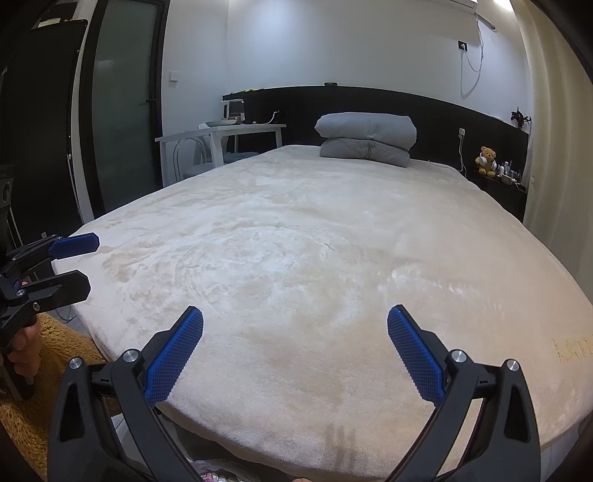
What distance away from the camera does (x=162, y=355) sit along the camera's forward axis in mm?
67

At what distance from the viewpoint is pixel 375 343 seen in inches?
8.75

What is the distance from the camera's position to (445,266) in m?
0.335

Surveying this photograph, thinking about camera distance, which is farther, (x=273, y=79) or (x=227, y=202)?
(x=273, y=79)

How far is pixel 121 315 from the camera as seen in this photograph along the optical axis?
0.837 ft

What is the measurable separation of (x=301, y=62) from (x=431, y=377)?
2.284 m

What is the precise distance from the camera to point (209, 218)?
1.665 feet

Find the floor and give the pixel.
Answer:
(128, 440)

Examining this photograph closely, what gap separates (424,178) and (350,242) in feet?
2.877

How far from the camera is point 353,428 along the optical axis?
15.3 cm

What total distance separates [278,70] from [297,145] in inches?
32.06

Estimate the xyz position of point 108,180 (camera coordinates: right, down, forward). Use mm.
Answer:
(-1212, -434, 1082)

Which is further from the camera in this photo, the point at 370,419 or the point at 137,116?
the point at 137,116

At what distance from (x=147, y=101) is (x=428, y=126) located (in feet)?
7.221

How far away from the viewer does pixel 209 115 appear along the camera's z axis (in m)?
1.824

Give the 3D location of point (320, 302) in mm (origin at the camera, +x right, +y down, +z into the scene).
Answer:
(34, 70, 279)

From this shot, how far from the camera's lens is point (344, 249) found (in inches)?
15.40

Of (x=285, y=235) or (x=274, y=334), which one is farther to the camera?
(x=285, y=235)
